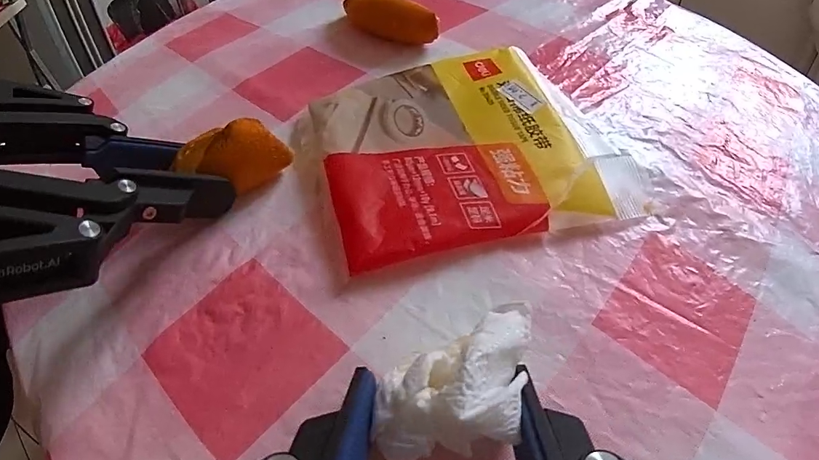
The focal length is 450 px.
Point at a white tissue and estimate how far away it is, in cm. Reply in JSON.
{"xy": [451, 396], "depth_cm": 9.9}
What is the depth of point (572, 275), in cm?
15.4
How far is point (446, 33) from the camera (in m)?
0.248
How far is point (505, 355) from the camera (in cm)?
10.8
